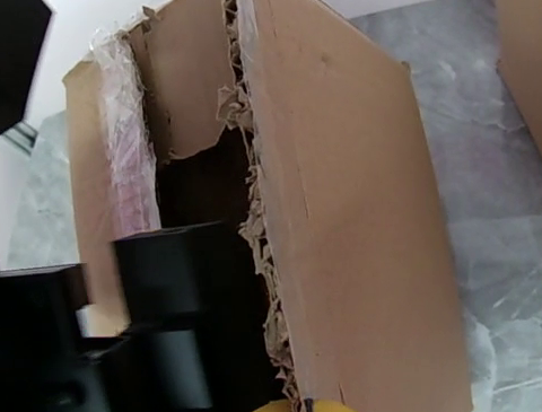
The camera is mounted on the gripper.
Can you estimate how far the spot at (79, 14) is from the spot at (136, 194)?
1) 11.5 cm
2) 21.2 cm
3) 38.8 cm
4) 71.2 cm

3

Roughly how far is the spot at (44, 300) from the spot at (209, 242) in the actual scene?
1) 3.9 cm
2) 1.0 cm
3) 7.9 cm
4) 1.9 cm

1

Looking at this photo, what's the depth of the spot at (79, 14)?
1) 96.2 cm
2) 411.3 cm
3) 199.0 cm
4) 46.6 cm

4

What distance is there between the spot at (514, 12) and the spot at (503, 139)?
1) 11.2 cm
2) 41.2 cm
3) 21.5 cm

1

